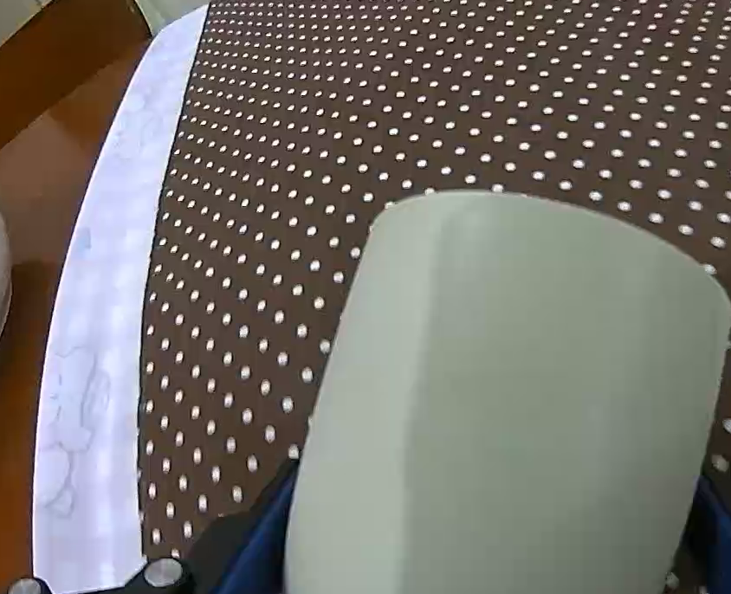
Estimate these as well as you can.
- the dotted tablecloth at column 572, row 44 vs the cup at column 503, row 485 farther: The dotted tablecloth.
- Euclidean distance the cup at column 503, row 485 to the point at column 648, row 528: 2.6 cm.
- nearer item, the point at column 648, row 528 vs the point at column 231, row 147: The point at column 648, row 528.
